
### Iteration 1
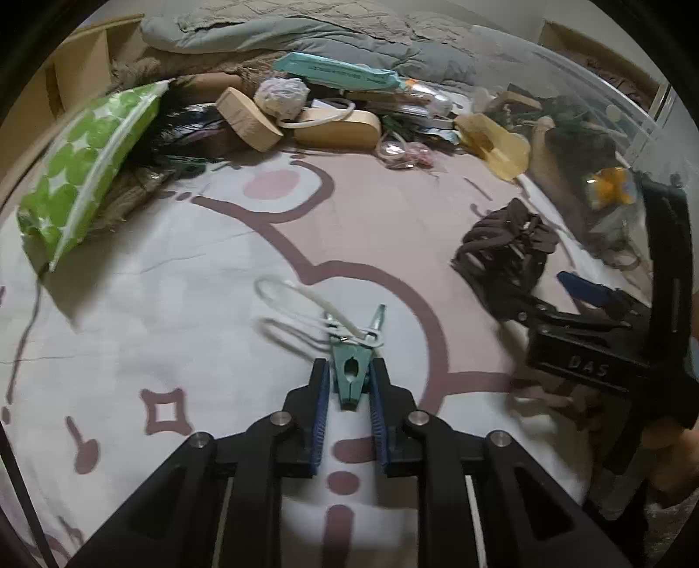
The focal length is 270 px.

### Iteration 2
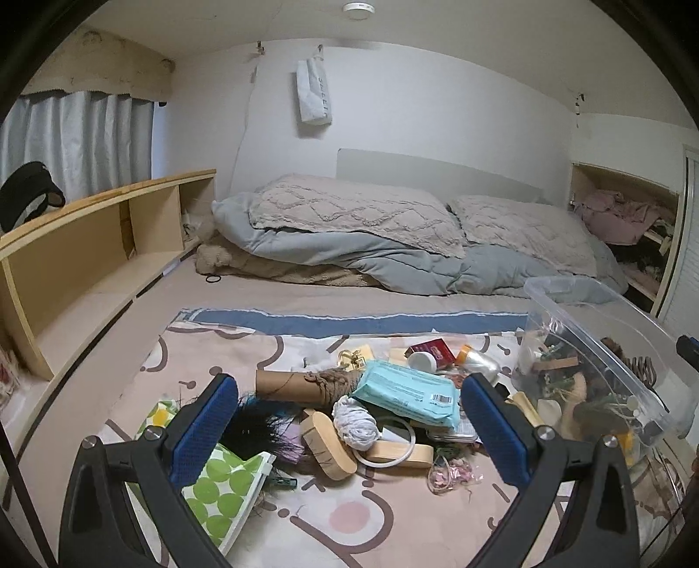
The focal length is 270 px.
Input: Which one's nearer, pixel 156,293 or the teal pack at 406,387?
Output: The teal pack at 406,387
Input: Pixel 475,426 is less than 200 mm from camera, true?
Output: Yes
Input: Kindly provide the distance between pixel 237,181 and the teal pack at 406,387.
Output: Approximately 1137 mm
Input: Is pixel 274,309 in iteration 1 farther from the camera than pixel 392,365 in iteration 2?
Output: No
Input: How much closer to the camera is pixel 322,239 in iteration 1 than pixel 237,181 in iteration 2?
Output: 900 mm
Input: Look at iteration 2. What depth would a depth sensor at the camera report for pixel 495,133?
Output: Approximately 1003 mm
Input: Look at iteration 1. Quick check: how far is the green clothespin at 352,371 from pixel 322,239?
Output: Approximately 87 mm
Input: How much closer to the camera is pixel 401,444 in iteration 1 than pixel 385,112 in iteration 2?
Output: 893 mm
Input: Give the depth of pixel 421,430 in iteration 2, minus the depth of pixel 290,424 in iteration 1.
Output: 240 mm
